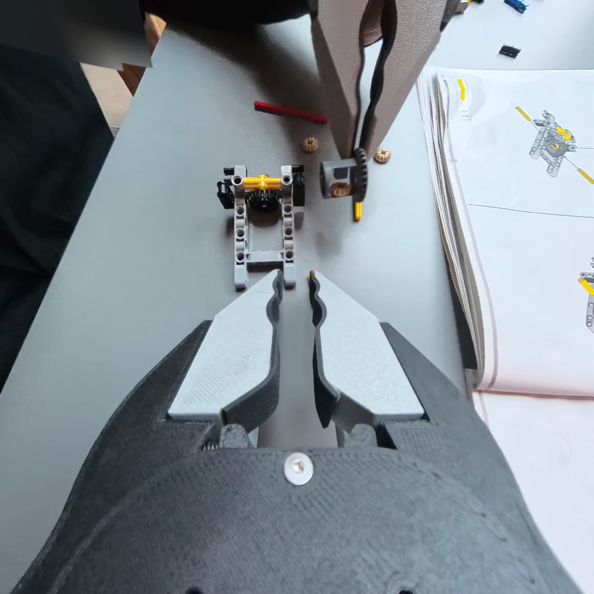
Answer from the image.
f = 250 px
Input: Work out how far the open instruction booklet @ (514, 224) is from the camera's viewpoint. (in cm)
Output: 16.8 cm
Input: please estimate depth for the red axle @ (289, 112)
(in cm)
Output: 20.5 cm
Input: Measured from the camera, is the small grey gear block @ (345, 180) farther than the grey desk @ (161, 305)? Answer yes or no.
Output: no
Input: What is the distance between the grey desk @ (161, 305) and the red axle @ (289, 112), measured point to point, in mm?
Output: 183 mm
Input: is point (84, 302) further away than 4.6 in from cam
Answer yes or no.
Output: yes
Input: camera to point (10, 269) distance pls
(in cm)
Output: 15.1 cm
